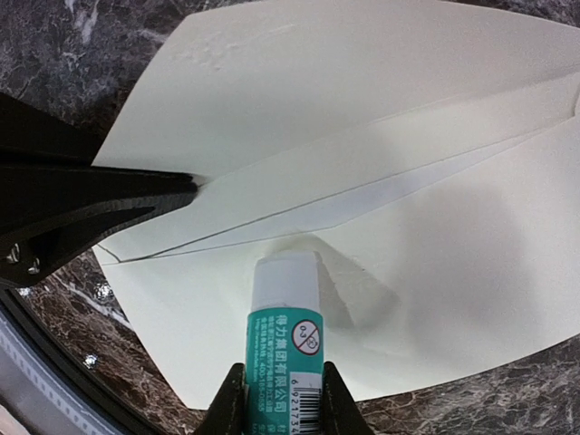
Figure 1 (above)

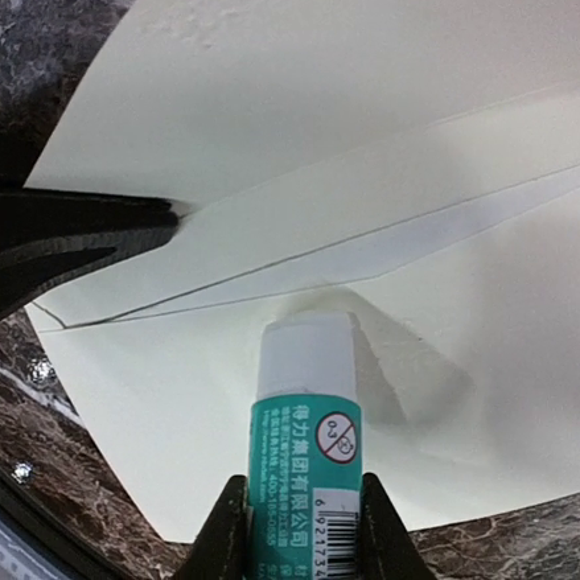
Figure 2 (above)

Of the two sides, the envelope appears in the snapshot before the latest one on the right.
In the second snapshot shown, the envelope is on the right.
